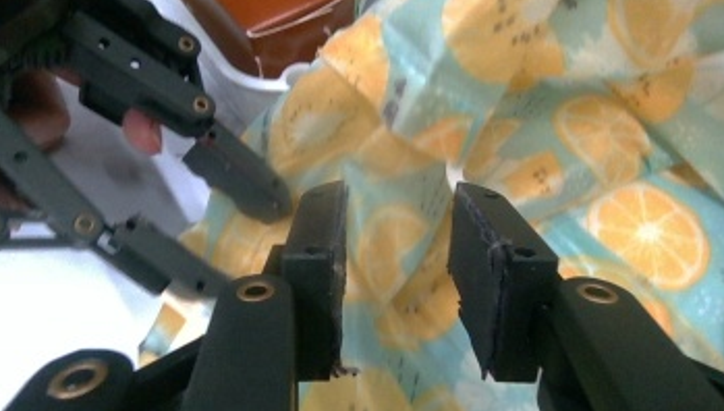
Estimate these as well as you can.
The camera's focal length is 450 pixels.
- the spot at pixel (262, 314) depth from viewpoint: 2.5 in
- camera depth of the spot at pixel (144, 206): 7.5 in
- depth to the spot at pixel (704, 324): 6.5 in
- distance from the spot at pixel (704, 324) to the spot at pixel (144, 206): 8.8 in
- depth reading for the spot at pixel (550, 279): 2.9 in
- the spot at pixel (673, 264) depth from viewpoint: 6.9 in
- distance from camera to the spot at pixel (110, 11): 5.6 in
